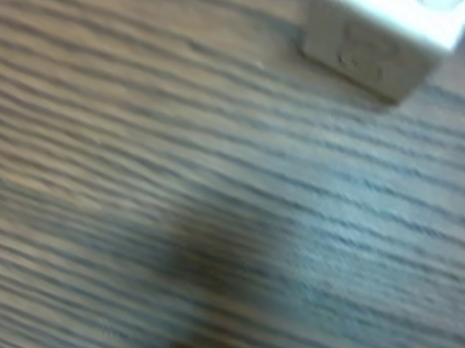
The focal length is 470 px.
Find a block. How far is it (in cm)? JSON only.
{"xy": [389, 15], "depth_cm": 9.4}
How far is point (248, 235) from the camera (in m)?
0.122
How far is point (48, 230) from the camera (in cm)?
12.8
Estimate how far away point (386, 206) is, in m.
0.119
